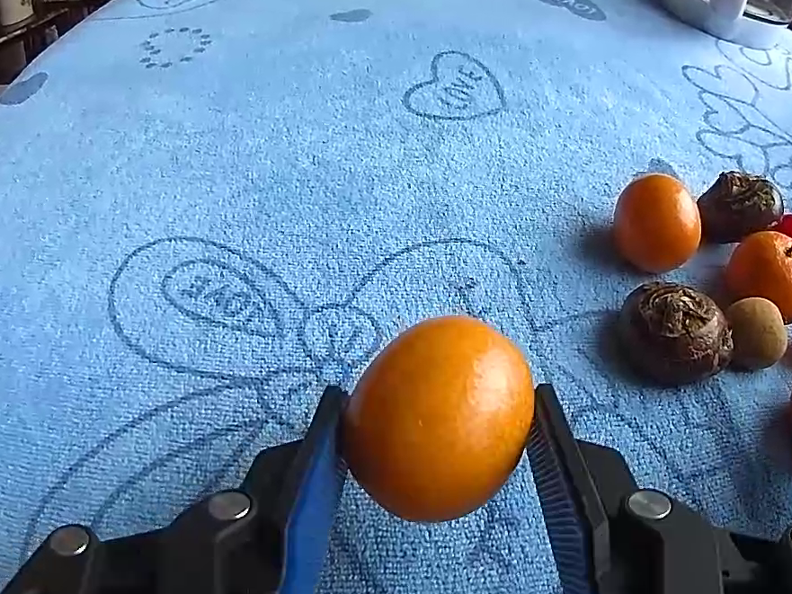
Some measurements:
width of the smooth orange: 0.035 meters
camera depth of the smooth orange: 0.097 meters
